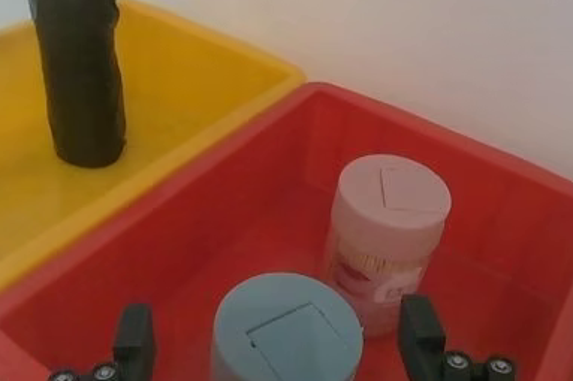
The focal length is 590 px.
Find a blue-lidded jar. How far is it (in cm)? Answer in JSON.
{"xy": [285, 341], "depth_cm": 18.8}
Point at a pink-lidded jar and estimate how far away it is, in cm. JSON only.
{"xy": [386, 221], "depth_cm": 24.0}
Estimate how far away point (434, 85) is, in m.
0.382
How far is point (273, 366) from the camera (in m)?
0.181
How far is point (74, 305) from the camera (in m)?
0.237
